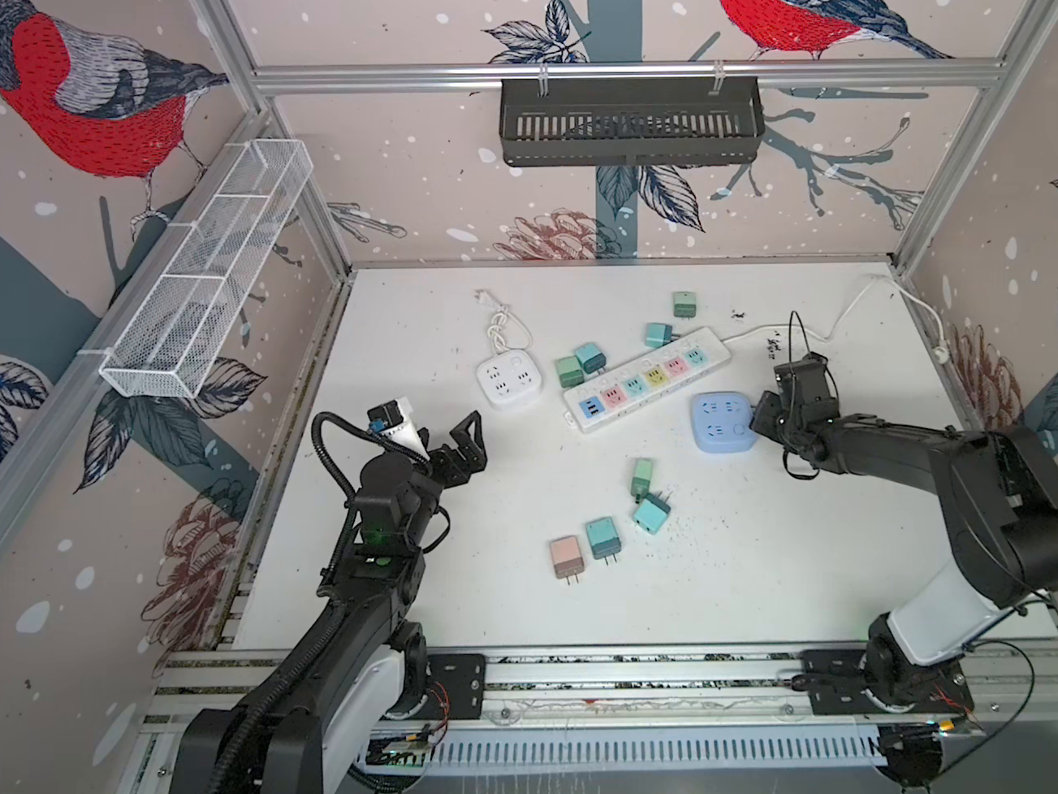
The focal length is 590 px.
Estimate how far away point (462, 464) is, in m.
0.78
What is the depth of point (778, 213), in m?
1.20
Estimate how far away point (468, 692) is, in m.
0.74
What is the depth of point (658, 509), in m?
0.88
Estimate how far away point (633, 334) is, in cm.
111.3
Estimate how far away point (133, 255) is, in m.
0.74
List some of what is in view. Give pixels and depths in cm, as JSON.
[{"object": "teal plug adapter front", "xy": [606, 543], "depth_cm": 84.6}, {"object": "pink plug adapter", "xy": [567, 560], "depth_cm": 83.3}, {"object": "white mesh shelf", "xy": [151, 357], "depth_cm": 70.1}, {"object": "teal plug adapter by strip", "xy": [656, 335], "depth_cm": 109.0}, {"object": "teal plug adapter", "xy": [592, 360], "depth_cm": 105.1}, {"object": "black wire basket", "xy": [564, 125], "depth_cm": 107.9}]
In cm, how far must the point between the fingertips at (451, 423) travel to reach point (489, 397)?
14.8
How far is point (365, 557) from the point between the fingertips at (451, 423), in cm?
23.6
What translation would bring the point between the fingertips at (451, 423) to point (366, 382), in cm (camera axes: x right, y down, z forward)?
-19.5, -3.8, 18.5
